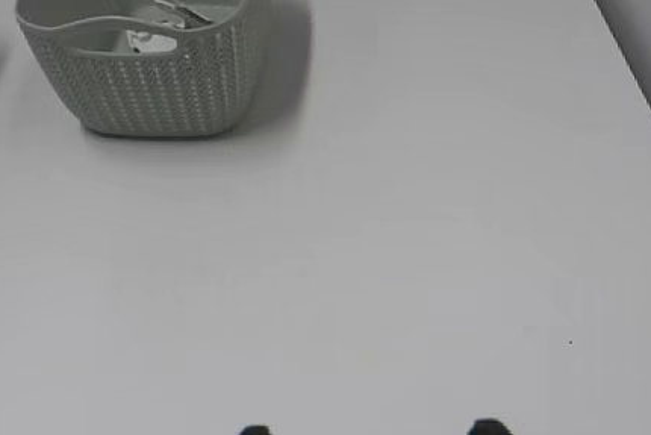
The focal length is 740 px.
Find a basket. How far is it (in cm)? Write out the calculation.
Pixel: (186, 88)
Edges: (38, 61), (261, 61)
Size in the image = 261 − 38 = 223 px
Real size ≈ 14.1 cm
Depth = focal length × real size ÷ size in the image = 740 × 14.1 ÷ 223 = 46.8 cm
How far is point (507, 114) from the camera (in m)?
0.55
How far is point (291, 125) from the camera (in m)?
0.54
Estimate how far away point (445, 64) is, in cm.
58.8
